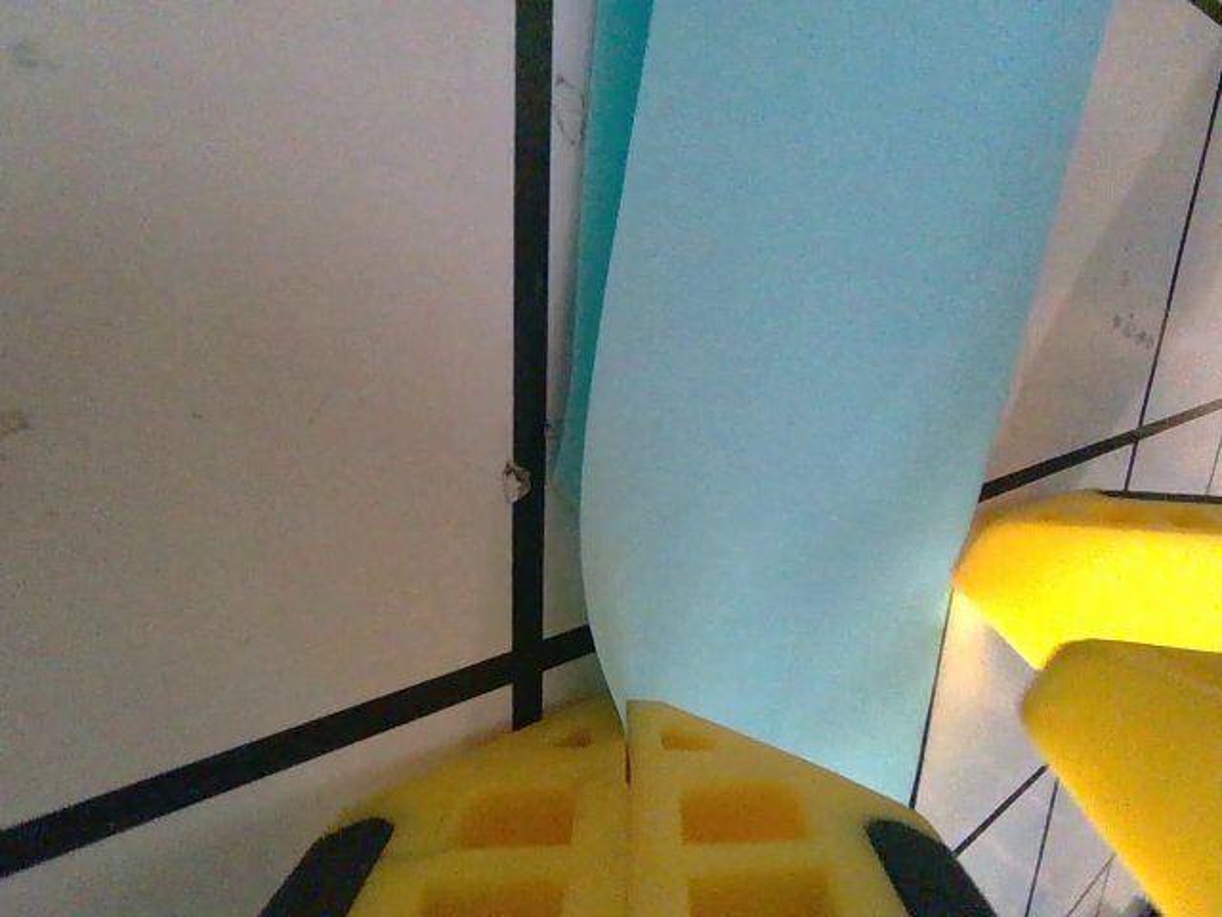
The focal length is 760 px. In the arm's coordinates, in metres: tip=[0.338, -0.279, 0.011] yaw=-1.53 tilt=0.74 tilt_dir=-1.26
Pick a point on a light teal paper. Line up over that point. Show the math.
Light teal paper: at (846, 167)
Spot straight below the gripper: (613, 734)
Offset right in the image: about 0.037 m
Offset up in the image: about 0.068 m
Image right, in the arm's axes = (cos(yaw), sin(yaw)) = (cos(-1.53), sin(-1.53)) = (0.041, -0.999)
Image up, in the arm's axes = (-sin(yaw), cos(yaw)) = (0.999, 0.041)
Move = offset right * image right + offset up * image up = 0.037 * (0.041, -0.999) + 0.068 * (0.999, 0.041) = (0.069, -0.034) m
New position = tip + move = (0.338, -0.279) + (0.069, -0.034) = (0.407, -0.313) m
Length of the move = sqrt(0.069^2 + (-0.034)^2) = 0.077 m
Lined up before the move (within 0.02 m)? 0.077 >= 0.02, so no
